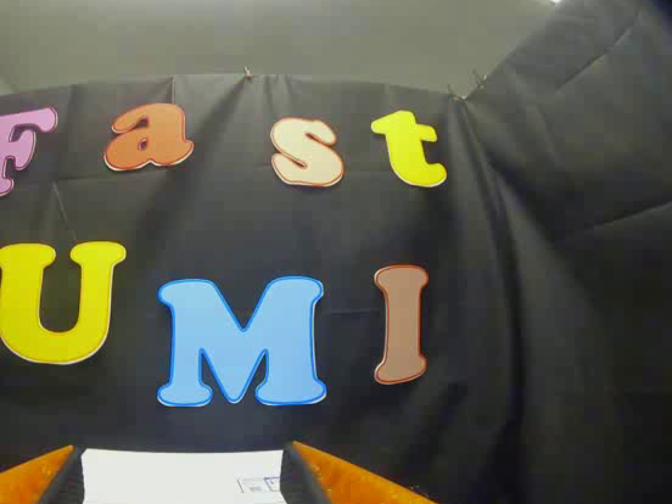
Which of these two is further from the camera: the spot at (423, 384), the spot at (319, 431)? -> the spot at (423, 384)
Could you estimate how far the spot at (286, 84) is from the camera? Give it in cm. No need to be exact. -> 112 centimeters
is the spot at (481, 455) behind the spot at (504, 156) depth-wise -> no
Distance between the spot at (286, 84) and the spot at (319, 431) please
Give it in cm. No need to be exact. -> 107 centimeters
